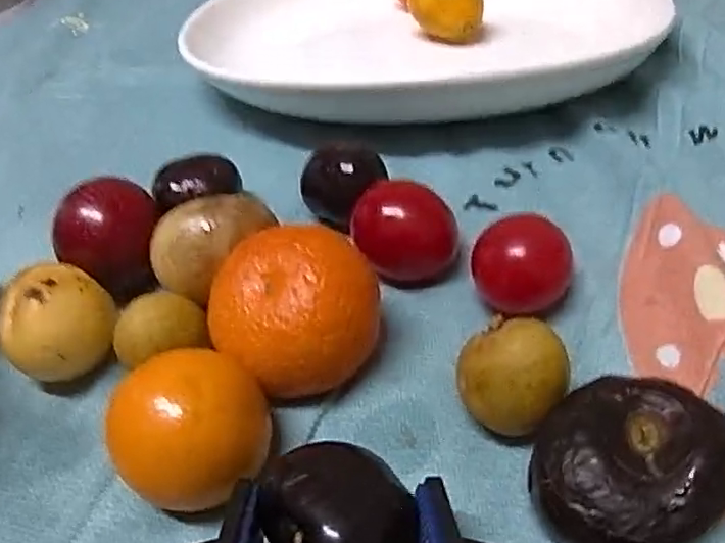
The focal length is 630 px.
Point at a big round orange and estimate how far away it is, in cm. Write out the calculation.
Location: (297, 296)
Opposite edges: (233, 252), (363, 364)
Apparent size = sqrt((363 - 233)^2 + (364 - 252)^2) = 172 px
Real size: about 4.4 cm
Depth = focal length * real size / apparent size = 630 * 4.4 / 172 = 16.1 cm
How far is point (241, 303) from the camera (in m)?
0.15
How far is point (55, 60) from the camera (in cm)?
39.9
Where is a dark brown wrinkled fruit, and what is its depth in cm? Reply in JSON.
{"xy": [195, 177], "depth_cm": 21.2}
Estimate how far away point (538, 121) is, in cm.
23.9
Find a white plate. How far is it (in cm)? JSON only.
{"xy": [308, 38], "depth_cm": 33.5}
